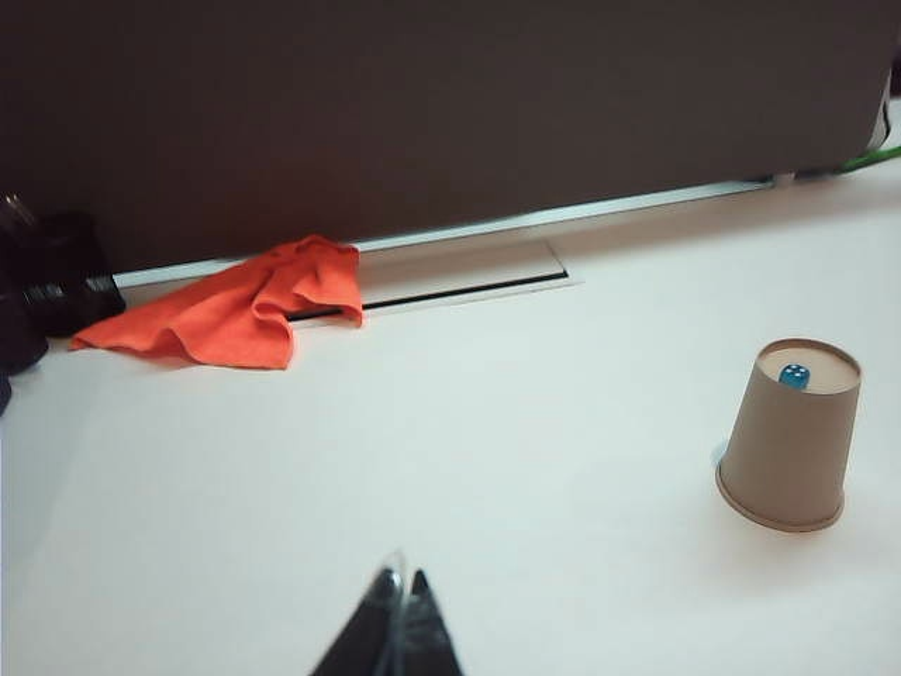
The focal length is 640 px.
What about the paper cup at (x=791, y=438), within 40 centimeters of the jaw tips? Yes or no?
Yes.

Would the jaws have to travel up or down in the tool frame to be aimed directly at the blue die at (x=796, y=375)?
Down.

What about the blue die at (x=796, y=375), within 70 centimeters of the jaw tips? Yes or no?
Yes.

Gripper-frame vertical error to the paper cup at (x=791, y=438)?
Down by 13.7 centimeters.

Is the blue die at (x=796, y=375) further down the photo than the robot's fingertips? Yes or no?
No.

